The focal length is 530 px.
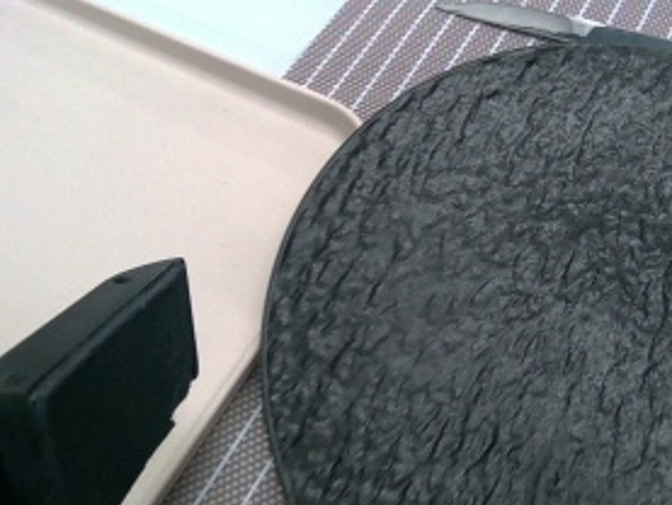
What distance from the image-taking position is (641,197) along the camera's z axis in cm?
16.7

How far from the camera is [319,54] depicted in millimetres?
239

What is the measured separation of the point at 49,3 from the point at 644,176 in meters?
0.285

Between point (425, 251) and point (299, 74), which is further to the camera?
point (299, 74)

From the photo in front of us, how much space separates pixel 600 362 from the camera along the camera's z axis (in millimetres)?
149

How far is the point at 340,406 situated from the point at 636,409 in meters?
0.085

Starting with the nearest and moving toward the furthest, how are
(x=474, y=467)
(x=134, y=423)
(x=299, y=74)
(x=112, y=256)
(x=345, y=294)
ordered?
(x=134, y=423) → (x=474, y=467) → (x=345, y=294) → (x=112, y=256) → (x=299, y=74)

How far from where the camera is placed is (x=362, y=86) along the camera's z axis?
0.740 ft

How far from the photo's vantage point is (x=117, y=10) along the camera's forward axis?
0.255m

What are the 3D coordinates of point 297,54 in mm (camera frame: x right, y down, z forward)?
(-17, -90, 241)

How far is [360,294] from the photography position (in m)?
0.166

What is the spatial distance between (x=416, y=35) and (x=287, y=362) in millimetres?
159

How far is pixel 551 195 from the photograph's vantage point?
0.174 m

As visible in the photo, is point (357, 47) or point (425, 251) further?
point (357, 47)

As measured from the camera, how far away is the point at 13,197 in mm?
229

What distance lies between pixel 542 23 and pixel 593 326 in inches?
5.63

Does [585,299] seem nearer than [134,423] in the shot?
No

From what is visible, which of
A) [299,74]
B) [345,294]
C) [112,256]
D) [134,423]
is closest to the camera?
[134,423]

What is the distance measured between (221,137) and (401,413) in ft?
0.445

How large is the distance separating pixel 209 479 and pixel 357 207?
9.7 cm

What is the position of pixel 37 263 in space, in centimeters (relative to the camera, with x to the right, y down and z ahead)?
(-11.1, 0.4, 21.3)

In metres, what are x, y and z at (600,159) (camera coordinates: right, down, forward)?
(0.093, -0.033, 0.175)

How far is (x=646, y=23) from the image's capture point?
0.212m
